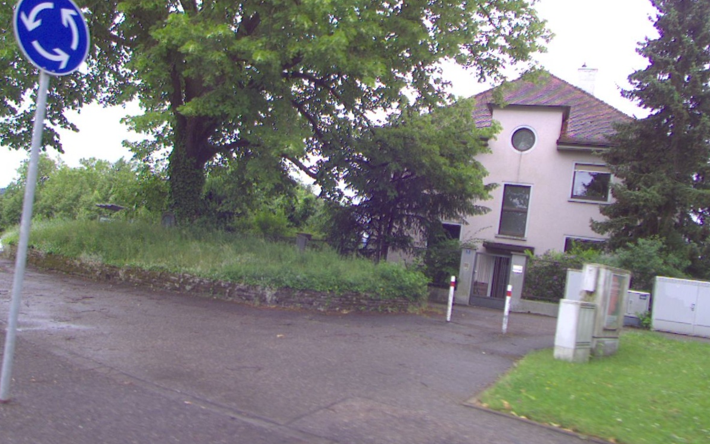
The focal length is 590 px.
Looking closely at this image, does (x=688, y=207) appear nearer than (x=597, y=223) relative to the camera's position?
Yes

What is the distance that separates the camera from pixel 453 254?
20006mm

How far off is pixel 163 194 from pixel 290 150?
540 inches

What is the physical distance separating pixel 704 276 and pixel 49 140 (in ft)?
60.4

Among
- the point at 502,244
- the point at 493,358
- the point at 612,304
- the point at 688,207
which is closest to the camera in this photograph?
the point at 493,358

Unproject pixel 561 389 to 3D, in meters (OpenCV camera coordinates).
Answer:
(2.39, 1.88, 6.94)

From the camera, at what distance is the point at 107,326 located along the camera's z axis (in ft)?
26.5

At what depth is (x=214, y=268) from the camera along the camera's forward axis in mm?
12302

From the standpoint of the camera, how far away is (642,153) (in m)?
20.9

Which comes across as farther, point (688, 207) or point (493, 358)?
point (688, 207)

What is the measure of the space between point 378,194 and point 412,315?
8.20 meters

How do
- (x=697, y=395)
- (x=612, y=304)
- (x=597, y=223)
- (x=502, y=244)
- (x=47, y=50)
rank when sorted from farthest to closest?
(x=502, y=244)
(x=597, y=223)
(x=612, y=304)
(x=697, y=395)
(x=47, y=50)

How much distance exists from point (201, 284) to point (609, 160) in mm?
15931

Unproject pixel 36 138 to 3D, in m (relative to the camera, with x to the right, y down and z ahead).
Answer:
(-6.61, -1.67, 11.88)

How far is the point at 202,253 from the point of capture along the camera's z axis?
13.2 meters

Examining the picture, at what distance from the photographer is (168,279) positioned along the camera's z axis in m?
12.3

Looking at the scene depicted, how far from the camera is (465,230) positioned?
86.3ft

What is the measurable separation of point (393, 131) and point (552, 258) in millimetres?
7107

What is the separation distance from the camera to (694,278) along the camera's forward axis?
17.7 meters

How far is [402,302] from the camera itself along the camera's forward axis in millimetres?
12996

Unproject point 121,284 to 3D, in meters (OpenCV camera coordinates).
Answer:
(-5.24, 1.35, 12.82)

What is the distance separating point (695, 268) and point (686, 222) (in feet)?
4.71

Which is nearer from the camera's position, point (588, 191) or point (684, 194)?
point (684, 194)
